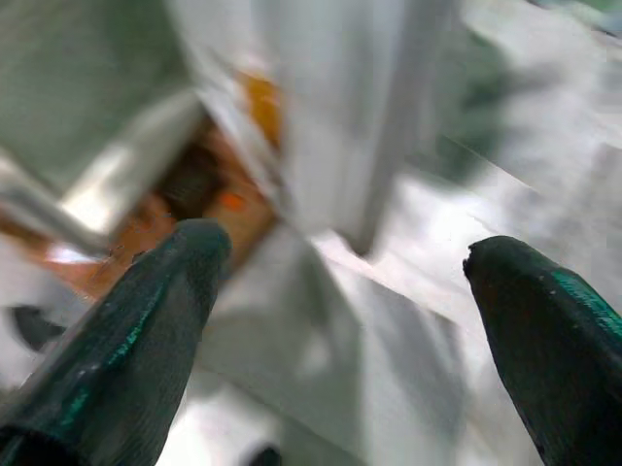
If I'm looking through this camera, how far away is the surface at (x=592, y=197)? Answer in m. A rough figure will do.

0.88 meters

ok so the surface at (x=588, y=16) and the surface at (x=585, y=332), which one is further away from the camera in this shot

the surface at (x=588, y=16)

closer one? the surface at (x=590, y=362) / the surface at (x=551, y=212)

the surface at (x=590, y=362)

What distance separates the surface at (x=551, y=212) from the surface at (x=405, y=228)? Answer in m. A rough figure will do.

0.33 meters

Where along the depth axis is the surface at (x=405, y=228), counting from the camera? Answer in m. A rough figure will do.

0.84 meters

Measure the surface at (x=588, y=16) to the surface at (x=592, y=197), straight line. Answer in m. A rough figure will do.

0.63 meters

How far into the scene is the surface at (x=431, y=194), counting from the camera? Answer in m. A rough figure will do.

0.87 meters

